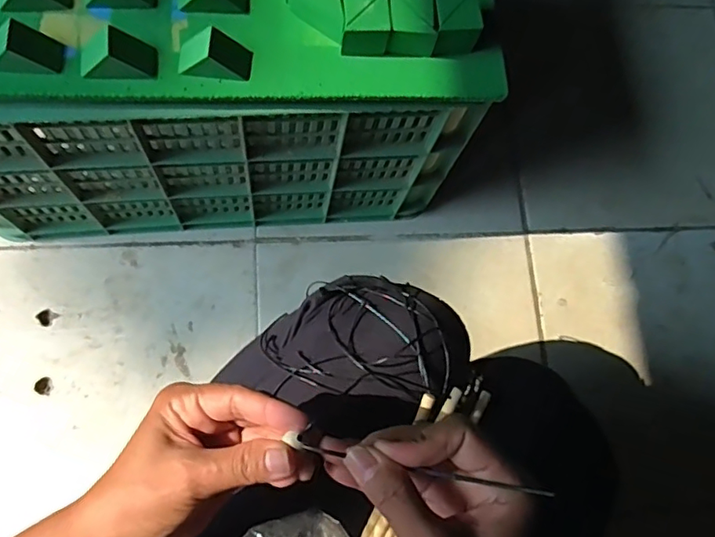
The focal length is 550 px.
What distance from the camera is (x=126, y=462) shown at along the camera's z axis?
10.86 inches

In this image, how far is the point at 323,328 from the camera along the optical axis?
422 mm

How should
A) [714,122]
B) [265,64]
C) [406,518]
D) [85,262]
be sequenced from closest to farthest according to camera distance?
[406,518] < [265,64] < [85,262] < [714,122]

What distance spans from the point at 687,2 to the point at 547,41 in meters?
0.302

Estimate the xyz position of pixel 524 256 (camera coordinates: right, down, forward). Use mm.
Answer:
(244, -17, 820)

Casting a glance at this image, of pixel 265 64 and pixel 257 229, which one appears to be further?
pixel 257 229

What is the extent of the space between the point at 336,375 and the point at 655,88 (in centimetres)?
80.5

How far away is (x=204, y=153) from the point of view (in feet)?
1.896

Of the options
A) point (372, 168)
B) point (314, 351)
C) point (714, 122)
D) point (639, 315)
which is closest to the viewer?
point (314, 351)

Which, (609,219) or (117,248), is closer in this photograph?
(117,248)

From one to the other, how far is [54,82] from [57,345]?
14.79 inches

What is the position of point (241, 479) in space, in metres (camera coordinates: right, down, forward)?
(-0.057, 0.103, 0.265)

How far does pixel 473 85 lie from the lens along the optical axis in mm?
506

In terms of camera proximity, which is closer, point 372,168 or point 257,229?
point 372,168

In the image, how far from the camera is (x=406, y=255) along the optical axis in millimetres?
793

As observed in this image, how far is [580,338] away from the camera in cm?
79.3

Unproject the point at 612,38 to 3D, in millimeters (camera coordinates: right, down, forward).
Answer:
(412, -371, 921)

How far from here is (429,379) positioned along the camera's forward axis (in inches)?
15.49

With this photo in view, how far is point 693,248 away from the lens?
0.854 metres

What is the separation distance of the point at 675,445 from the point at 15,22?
0.898 meters

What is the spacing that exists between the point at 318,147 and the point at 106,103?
8.36 inches

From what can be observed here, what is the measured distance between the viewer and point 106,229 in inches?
28.52

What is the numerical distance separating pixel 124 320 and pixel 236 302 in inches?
5.82
